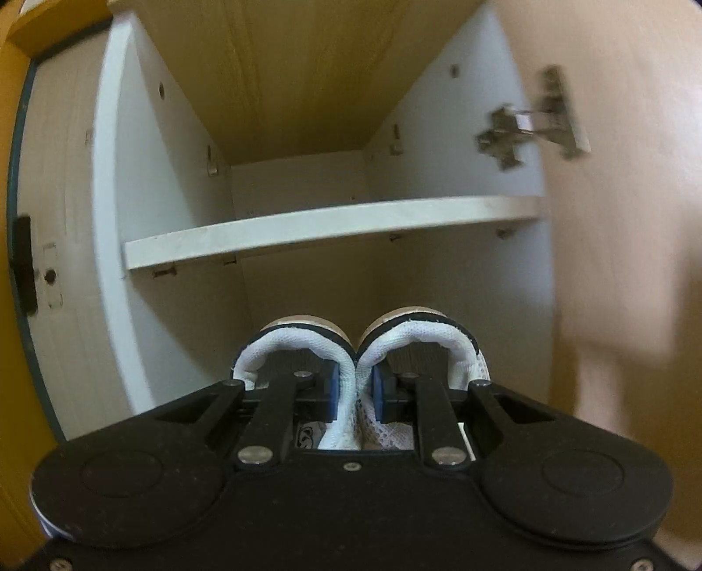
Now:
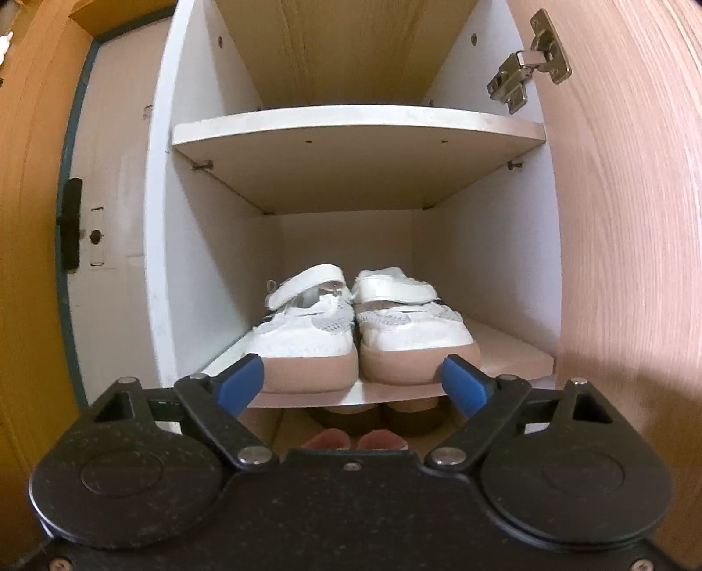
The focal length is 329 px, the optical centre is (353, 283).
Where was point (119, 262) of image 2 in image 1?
[76, 301]
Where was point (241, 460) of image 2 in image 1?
on the gripper
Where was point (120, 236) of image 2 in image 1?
[75, 275]
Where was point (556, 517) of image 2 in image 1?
on the gripper
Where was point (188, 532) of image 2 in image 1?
on the gripper
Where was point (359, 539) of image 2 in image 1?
on the gripper
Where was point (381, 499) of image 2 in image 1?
on the gripper
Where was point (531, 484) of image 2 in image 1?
on the gripper
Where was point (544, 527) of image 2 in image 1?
on the gripper
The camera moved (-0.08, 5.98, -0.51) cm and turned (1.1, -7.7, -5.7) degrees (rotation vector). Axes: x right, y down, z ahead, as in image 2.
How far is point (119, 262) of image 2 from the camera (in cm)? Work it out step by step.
Match in image 1: (76, 301)
Lens distortion: too large to triangulate
Depth by eye ~ 87.2 cm
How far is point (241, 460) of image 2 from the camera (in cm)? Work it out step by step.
Match in image 1: it moves with the camera, so can't triangulate
Depth by eye ~ 5.4 cm
